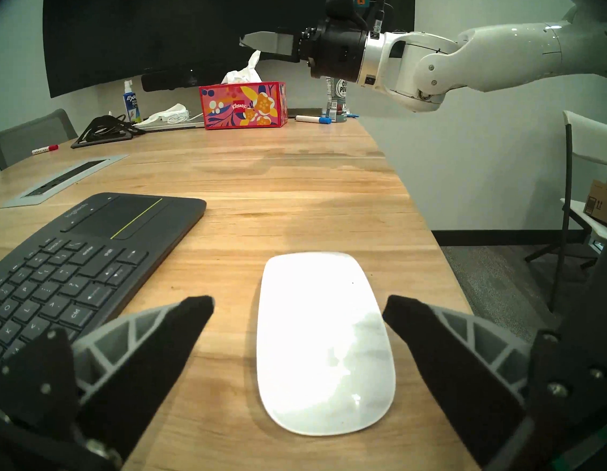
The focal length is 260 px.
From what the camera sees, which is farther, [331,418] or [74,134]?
[74,134]

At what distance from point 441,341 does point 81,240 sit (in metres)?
0.238

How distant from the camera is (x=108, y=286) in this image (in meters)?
0.142

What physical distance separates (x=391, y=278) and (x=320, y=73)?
31.1cm

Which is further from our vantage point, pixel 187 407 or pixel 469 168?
pixel 469 168

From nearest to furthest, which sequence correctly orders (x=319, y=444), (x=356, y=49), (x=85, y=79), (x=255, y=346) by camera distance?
(x=319, y=444) < (x=255, y=346) < (x=356, y=49) < (x=85, y=79)

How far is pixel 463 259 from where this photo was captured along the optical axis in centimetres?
135.1

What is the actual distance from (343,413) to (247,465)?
1.58 inches

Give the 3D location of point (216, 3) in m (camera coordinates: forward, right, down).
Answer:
(0.826, -0.327, -0.869)

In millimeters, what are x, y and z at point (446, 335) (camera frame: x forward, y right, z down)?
(75, 43, 31)

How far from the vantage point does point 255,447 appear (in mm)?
86

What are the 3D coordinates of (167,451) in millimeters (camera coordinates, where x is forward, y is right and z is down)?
(82, -51, 81)

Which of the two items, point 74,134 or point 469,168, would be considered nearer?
point 74,134

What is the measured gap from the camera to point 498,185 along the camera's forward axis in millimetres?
1248

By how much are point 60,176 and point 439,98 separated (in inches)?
25.53

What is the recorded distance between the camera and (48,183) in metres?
0.381

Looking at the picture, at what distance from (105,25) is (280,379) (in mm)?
1457

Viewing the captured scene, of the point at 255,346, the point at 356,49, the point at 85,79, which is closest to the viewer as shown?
the point at 255,346

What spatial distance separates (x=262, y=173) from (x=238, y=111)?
17.07 inches

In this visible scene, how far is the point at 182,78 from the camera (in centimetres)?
95.7

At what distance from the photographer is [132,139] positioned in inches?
27.13

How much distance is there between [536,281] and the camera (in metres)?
1.163

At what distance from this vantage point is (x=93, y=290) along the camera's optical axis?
136 millimetres
